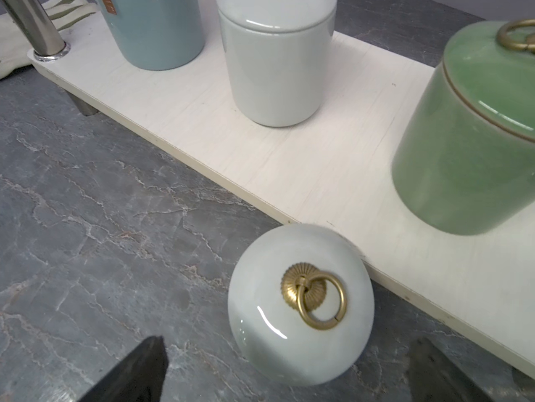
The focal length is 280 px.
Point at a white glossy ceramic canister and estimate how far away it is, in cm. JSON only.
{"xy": [277, 17], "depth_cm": 15.8}
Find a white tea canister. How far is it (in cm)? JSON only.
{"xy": [299, 291], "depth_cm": 13.0}
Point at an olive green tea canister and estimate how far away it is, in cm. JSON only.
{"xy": [526, 103], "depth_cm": 11.3}
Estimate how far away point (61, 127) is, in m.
0.305
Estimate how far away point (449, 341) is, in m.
0.209
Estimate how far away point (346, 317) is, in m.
0.132
